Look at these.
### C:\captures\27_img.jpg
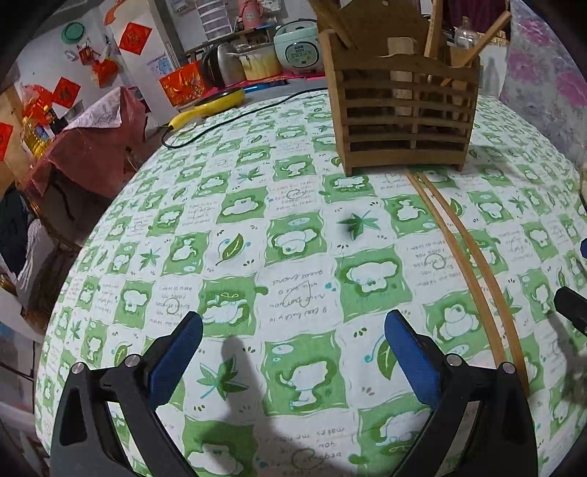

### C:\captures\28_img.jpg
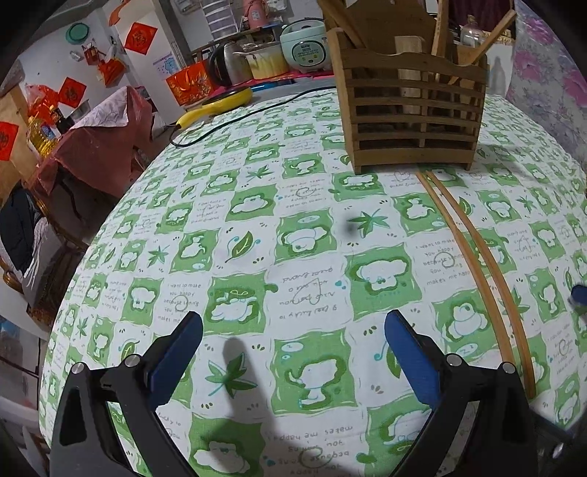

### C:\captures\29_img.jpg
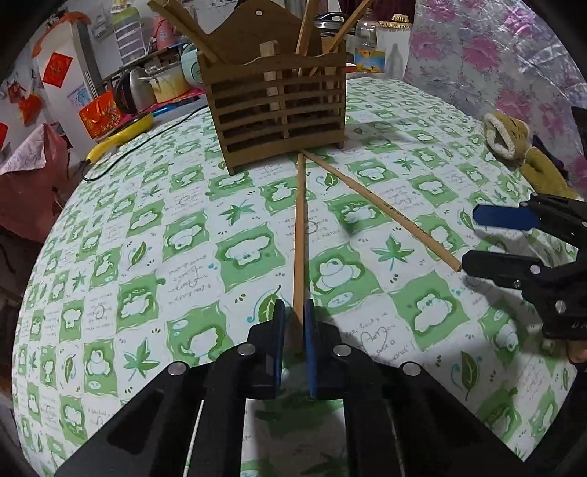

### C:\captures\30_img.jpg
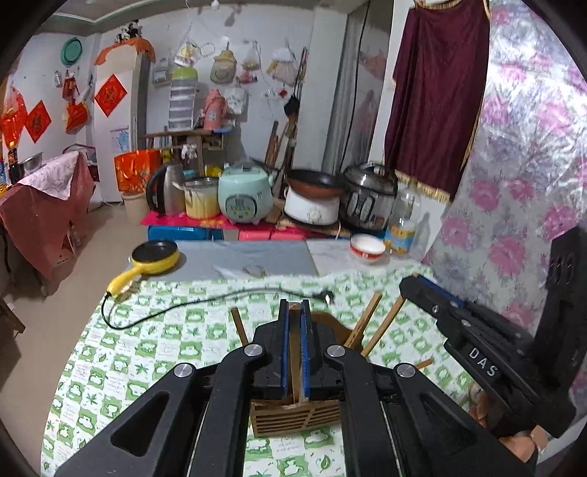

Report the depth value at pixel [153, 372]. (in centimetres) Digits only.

28.7

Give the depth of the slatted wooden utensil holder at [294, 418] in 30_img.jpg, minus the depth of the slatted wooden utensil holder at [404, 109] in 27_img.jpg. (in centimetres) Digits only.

6.4

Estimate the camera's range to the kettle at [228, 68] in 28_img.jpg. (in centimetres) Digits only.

68.6

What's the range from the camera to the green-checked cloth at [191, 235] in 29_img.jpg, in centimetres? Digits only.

17.3

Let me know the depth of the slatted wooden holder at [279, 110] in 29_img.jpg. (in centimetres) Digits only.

19.2

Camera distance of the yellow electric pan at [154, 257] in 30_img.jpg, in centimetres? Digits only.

54.6

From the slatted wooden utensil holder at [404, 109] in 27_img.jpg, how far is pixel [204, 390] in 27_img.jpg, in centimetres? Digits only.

25.4

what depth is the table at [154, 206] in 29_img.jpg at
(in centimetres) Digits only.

20.4

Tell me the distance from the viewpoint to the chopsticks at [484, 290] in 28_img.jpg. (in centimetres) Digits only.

10.6

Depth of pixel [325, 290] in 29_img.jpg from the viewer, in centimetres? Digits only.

13.5

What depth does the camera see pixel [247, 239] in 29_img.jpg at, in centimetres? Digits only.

16.5

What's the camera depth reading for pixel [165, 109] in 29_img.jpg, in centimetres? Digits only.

64.5

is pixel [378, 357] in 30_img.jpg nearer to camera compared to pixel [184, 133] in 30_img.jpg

Yes.

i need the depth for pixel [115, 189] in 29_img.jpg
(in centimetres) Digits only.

24.9

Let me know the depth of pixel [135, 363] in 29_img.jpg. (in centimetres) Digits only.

10.5

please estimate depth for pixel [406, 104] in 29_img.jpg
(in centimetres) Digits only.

37.1

